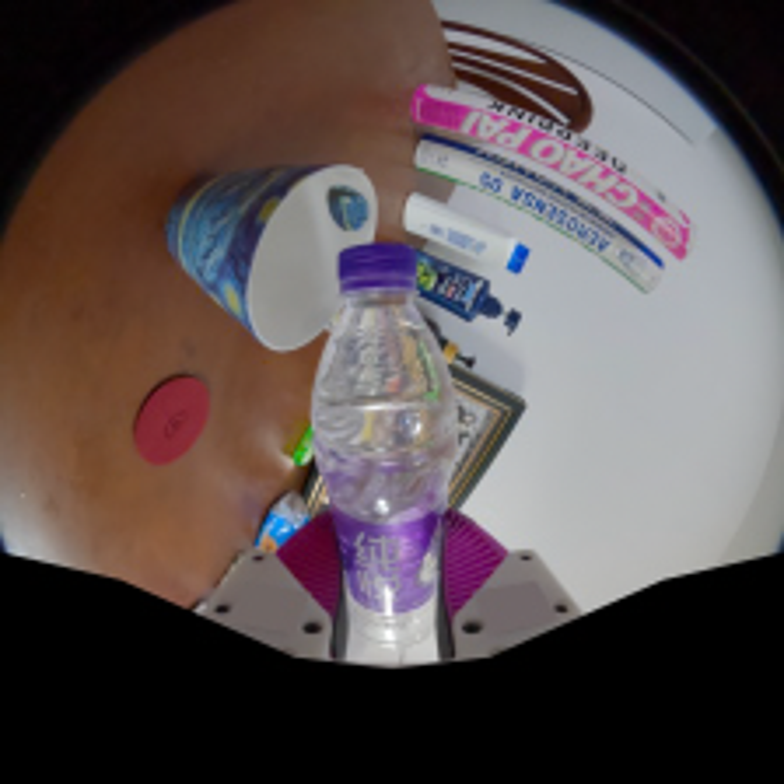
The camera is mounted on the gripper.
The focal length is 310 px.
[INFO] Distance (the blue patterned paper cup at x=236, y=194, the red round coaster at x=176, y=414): 19.8 cm
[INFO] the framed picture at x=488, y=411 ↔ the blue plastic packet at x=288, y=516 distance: 45.9 cm
